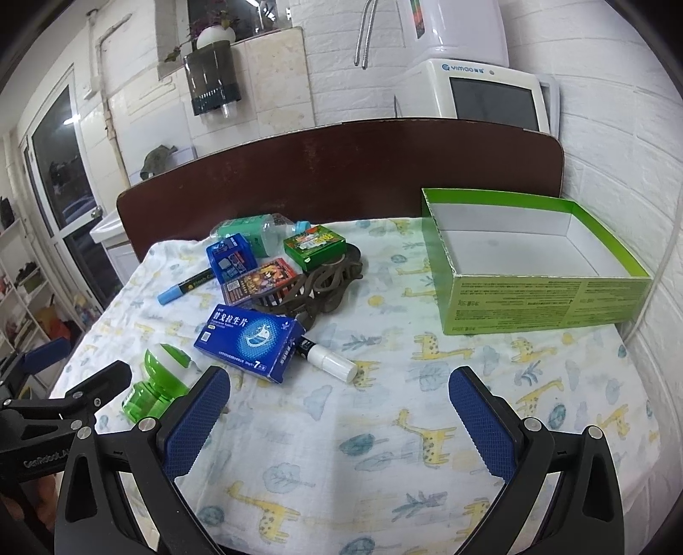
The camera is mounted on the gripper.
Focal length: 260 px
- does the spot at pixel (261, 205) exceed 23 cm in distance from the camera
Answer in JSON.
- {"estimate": true}
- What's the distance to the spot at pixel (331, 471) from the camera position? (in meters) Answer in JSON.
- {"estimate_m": 0.144}
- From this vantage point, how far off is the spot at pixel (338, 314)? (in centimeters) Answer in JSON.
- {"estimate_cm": 26.2}
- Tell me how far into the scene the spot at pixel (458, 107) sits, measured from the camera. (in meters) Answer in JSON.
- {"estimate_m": 0.289}
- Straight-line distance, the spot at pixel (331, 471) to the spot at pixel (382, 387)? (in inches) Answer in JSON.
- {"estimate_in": 3.0}
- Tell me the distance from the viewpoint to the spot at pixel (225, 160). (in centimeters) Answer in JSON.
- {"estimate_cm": 33.1}
